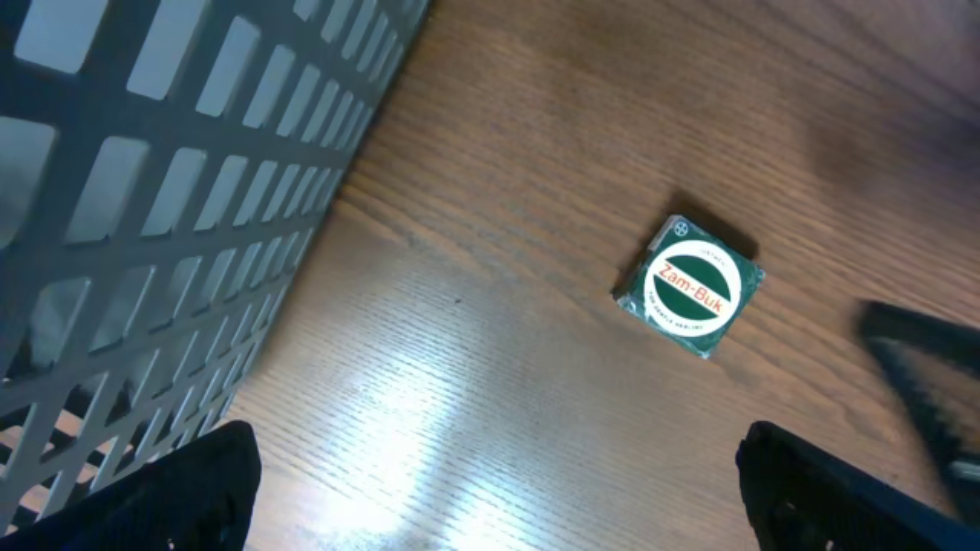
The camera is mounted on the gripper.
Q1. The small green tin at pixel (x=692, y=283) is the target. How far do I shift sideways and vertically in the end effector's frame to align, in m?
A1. 0.116 m right, 0.058 m down

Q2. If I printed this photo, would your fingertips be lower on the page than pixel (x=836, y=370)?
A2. Yes

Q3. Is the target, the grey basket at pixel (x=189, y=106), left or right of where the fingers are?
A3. Left

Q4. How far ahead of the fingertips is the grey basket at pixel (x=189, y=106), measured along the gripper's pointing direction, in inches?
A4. Approx. 2.3 in

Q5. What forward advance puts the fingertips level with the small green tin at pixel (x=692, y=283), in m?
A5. Approx. 0.187 m

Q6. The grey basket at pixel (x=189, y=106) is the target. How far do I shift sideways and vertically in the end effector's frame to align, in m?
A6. 0.076 m left, 0.056 m up

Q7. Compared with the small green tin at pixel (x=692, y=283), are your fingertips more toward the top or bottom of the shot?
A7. Bottom

